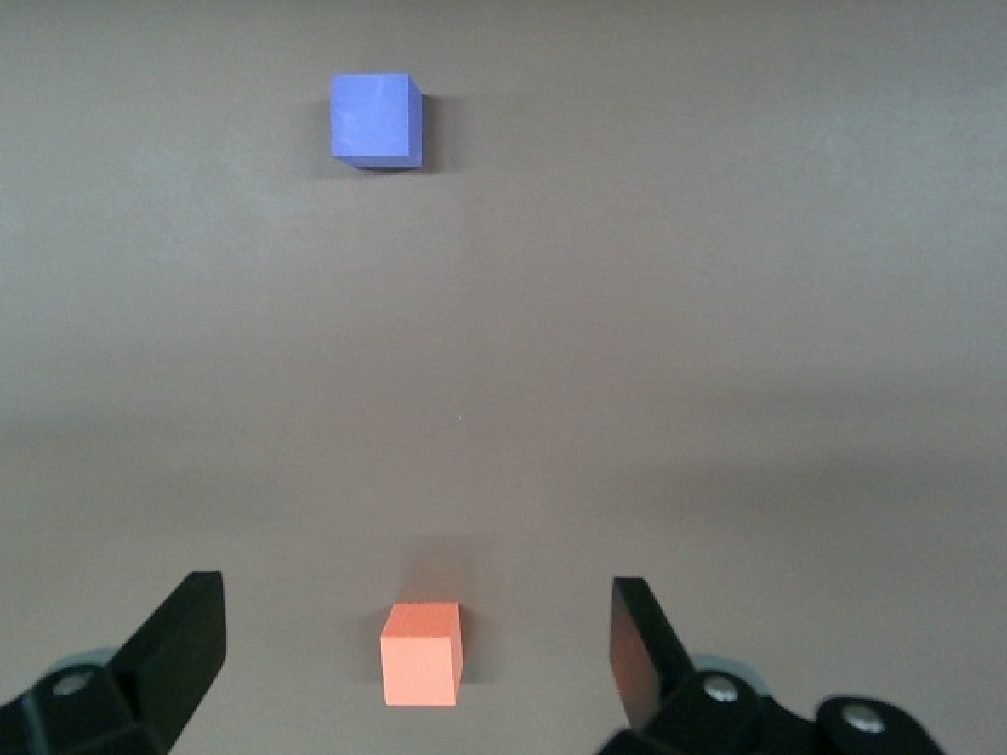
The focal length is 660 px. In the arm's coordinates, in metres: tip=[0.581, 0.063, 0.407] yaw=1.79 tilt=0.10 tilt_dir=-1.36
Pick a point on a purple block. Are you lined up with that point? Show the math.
Purple block: at (375, 119)
Spot straight below the gripper: (497, 364)
Gap right in the picture ≈ -0.088 m
Gap up in the picture ≈ 0.193 m
Picture right, in the arm's axes = (cos(yaw), sin(yaw)) = (cos(1.79), sin(1.79)) = (-0.217, 0.976)
Picture up, in the arm's axes = (-sin(yaw), cos(yaw)) = (-0.976, -0.217)
Move = gap right × picture right + gap up × picture up = -0.088 × (-0.217, 0.976) + 0.193 × (-0.976, -0.217) = (-0.169, -0.128) m
Goal = tip + move = (0.581, 0.063) + (-0.169, -0.128) = (0.412, -0.065) m
Distance to move = √((-0.169)² + (-0.128)²) = 0.212 m
Lined up (within 0.02 m)? 0.212 ≥ 0.02, so no
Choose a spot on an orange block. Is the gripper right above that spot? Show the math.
Orange block: at (424, 655)
Spot straight below the gripper: (497, 364)
Gap right in the picture ≈ -0.060 m
Gap up in the picture ≈ -0.240 m
Picture right, in the arm's axes = (cos(yaw), sin(yaw)) = (cos(1.79), sin(1.79)) = (-0.217, 0.976)
Picture up, in the arm's axes = (-sin(yaw), cos(yaw)) = (-0.976, -0.217)
Move = gap right × picture right + gap up × picture up = -0.060 × (-0.217, 0.976) + (-0.240) × (-0.976, -0.217) = (0.247, -0.006) m
Goal = tip + move = (0.581, 0.063) + (0.247, -0.006) = (0.828, 0.057) m
Distance to move = √(0.247² + (-0.006)²) = 0.247 m
Lined up (within 0.02 m)? 0.247 ≥ 0.02, so no
